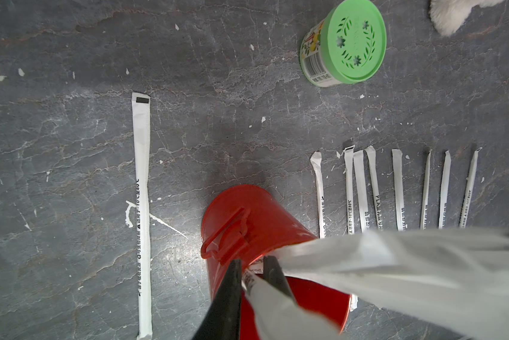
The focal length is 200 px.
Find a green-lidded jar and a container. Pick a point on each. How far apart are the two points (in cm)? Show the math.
Green-lidded jar: pixel (342, 49), depth ~ 18.4 cm
Container: pixel (248, 226), depth ~ 13.9 cm
Difference across the image ~ 16.0 cm
Depth difference = 18.4 - 13.9 = 4.5 cm
Total distance = sqrt(difference across the image**2 + depth difference**2) = sqrt(16.0**2 + 4.5**2) = 16.6 cm
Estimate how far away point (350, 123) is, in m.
0.258
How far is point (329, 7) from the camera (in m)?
0.228
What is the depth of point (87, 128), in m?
0.174
